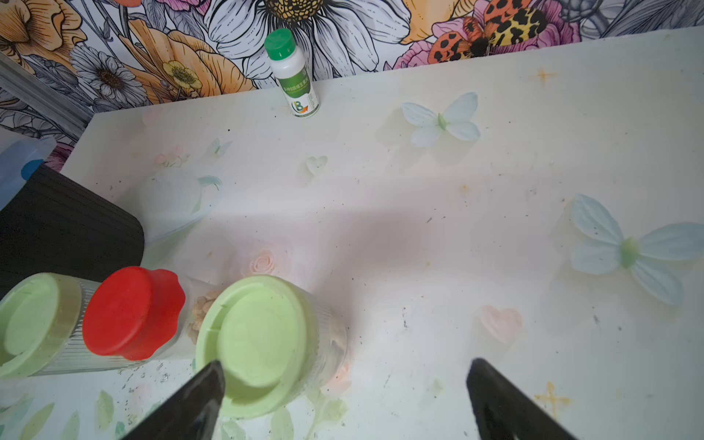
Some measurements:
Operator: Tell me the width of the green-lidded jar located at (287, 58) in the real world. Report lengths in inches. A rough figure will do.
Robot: 2 inches.
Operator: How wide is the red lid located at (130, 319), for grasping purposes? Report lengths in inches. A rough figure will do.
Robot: 3 inches.
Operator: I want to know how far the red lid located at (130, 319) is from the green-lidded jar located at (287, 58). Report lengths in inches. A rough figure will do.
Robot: 13 inches.
